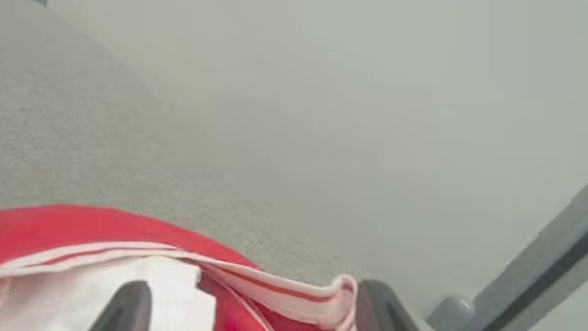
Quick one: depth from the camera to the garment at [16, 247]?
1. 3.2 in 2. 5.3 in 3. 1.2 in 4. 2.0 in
2
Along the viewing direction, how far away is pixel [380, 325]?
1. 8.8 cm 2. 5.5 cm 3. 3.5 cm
1
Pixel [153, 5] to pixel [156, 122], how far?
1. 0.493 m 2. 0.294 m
1
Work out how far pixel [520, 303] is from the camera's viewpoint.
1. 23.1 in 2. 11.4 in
1
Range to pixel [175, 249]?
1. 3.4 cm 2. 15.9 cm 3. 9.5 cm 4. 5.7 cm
2
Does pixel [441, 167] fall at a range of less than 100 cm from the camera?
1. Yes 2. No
1
